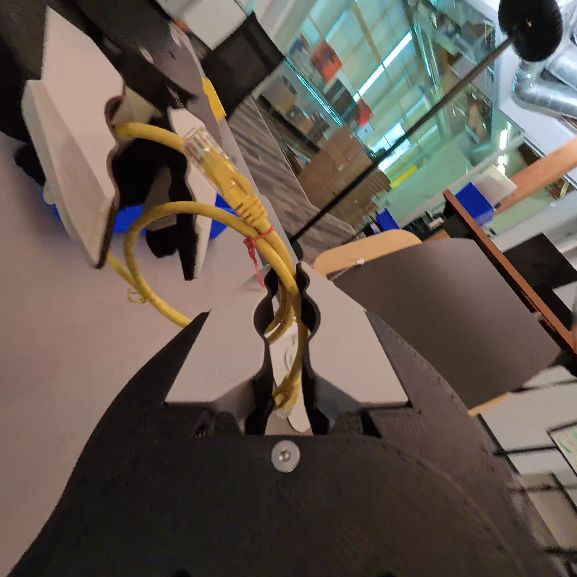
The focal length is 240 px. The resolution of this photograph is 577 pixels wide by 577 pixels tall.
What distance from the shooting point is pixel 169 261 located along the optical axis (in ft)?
1.44

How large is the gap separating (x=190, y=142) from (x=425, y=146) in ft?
19.53

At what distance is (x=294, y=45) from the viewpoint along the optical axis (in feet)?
13.64

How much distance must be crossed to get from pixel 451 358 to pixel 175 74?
485mm

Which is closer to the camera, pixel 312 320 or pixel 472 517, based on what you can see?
pixel 472 517

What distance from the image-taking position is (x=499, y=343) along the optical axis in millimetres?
418

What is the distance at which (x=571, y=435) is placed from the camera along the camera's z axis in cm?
100.0

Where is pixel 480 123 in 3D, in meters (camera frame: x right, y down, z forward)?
(3.263, -2.809, 4.110)

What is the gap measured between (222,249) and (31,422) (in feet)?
1.34

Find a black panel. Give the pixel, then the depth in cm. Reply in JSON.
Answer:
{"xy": [437, 312], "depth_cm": 43.3}

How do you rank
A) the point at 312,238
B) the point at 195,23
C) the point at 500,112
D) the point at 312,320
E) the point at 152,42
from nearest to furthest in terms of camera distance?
the point at 312,320
the point at 152,42
the point at 312,238
the point at 500,112
the point at 195,23

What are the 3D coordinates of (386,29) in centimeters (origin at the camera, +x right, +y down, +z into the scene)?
(178.6, -472.2, 442.0)

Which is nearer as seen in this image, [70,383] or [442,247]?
[70,383]

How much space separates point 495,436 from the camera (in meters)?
3.56

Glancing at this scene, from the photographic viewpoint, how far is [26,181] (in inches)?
13.49

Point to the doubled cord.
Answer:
[140, 224]

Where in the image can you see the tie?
(253, 246)

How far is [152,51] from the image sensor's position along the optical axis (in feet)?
0.42

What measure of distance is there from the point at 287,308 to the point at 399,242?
44.4 cm

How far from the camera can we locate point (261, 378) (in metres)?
0.07
